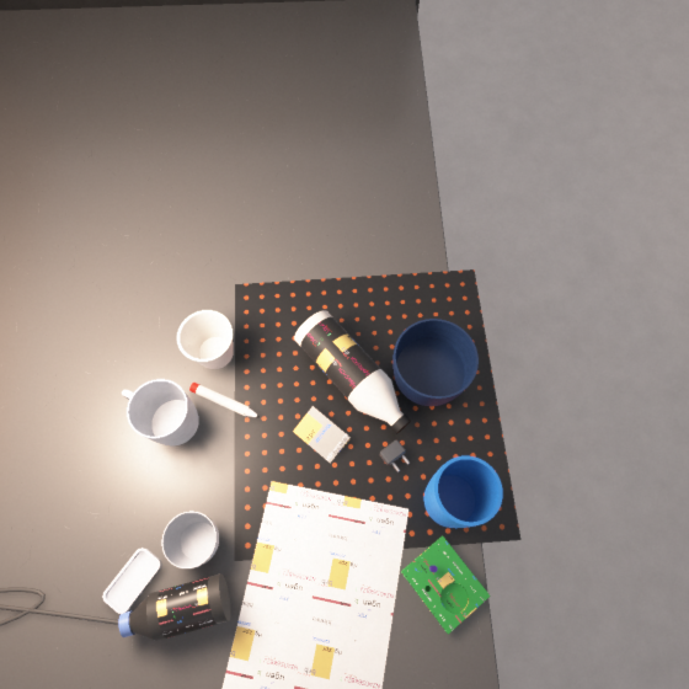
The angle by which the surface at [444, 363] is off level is 0 deg.
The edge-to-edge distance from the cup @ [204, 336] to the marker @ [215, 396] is 2.9 centimeters.
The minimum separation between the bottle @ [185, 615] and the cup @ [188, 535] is 1.7 centimeters.
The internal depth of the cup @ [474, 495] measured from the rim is 12.4 centimeters.
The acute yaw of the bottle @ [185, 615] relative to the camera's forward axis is 76 deg.
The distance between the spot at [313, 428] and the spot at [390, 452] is 12.5 centimeters.
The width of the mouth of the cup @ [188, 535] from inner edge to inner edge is 7.1 centimeters.
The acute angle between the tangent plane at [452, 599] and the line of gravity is 90 deg.
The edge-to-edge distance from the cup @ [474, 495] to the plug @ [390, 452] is 4.0 centimeters.
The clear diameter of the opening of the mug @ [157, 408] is 8.2 centimeters.
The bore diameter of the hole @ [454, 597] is 3.9 centimeters.
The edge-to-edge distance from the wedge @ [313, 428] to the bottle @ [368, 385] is 3.9 centimeters.
